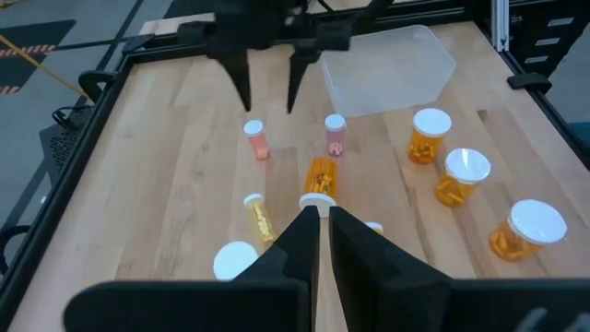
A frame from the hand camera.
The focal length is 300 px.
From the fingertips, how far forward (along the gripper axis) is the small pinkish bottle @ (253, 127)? 30.2 centimetres
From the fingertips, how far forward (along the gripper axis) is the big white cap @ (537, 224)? 14.7 centimetres
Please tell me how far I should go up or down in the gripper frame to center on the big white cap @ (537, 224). 8.9 centimetres down
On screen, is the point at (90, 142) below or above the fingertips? above
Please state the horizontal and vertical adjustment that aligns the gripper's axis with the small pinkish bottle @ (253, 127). 7.1 centimetres left and 3.0 centimetres down
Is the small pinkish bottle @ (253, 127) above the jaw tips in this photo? yes
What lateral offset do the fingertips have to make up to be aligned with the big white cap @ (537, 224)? 21.6 centimetres right
